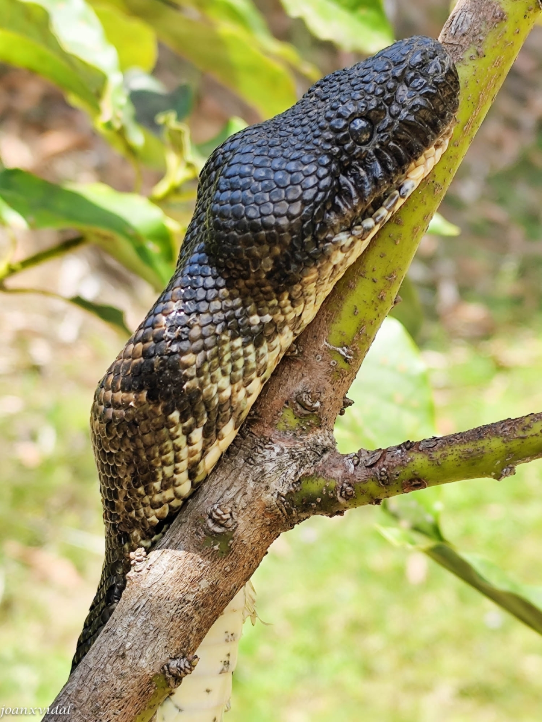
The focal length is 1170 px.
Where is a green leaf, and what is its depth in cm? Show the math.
Pixel: (387, 394)
Opposite edges: (371, 447), (404, 330)
Size in pixels = sqrt((404 - 371)**2 + (447 - 330)**2) = 122 px
True size ~ 3.5 cm
Distance from the camera = focal length * true size / size in pixels = 1170 * 3.5 / 122 = 33.6 cm
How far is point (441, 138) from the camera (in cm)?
28.3
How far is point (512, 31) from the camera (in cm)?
27.5
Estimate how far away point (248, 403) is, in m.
0.277
